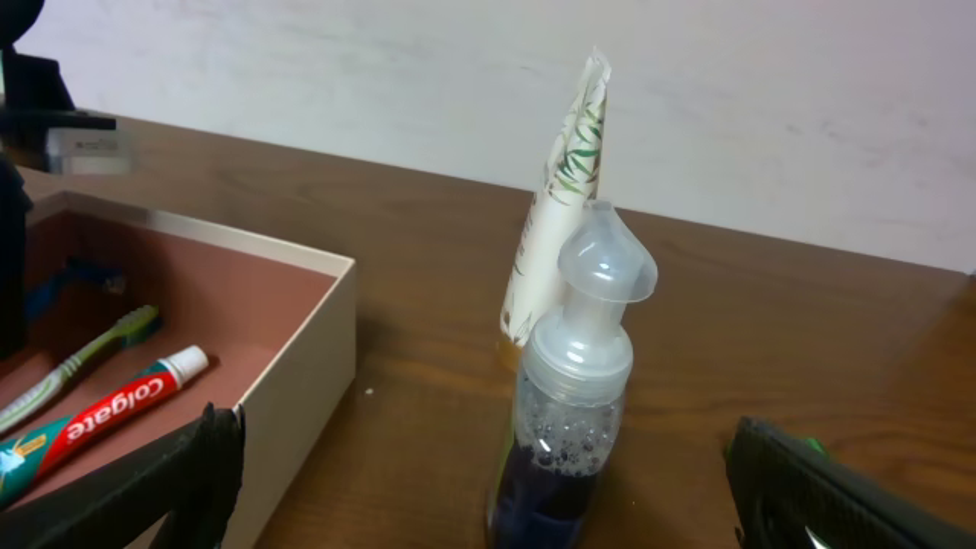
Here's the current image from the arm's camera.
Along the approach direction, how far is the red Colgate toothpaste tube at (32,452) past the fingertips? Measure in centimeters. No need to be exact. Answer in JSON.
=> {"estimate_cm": 10}
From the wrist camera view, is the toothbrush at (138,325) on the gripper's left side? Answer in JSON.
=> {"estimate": true}
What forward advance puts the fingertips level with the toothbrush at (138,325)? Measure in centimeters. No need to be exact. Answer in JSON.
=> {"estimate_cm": 19}
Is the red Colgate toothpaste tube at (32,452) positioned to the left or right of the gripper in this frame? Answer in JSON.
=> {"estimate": "left"}
